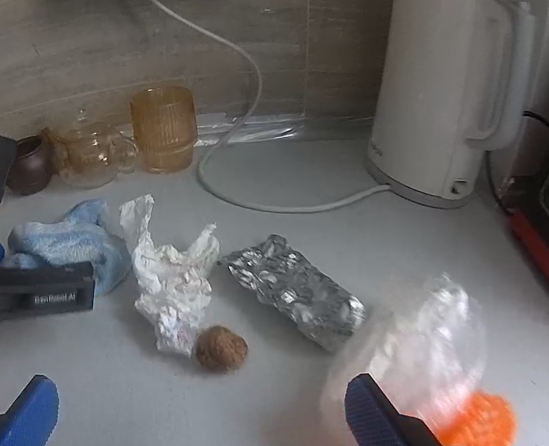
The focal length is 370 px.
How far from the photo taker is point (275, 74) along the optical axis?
1.515 ft

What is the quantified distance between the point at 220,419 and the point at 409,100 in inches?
13.66

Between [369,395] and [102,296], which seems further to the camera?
[102,296]

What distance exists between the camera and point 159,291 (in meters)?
0.25

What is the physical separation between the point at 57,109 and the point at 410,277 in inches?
17.02

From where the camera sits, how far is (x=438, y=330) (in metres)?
0.18

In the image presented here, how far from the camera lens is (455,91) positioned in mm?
326

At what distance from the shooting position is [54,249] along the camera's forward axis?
0.25 m

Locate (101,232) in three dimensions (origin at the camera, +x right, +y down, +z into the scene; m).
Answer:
(-0.142, 0.005, 0.286)

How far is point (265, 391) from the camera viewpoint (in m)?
0.22

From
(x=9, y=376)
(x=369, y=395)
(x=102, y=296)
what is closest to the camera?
(x=369, y=395)

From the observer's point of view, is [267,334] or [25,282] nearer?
[25,282]

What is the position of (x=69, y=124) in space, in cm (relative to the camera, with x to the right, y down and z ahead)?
(-22.3, -12.0, 36.7)

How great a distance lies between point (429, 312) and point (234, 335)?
0.12m

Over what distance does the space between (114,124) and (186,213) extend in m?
0.14

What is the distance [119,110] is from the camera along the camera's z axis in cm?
40.7

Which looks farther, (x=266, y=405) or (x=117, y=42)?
(x=117, y=42)

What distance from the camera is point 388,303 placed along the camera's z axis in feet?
0.95

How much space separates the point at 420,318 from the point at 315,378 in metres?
0.08

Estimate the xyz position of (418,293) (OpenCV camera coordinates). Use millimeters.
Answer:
(91, 40, 217)

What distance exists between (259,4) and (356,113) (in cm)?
21.2

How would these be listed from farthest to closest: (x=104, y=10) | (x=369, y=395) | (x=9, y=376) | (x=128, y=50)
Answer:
1. (x=128, y=50)
2. (x=104, y=10)
3. (x=9, y=376)
4. (x=369, y=395)

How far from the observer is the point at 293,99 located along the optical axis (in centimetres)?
48.9
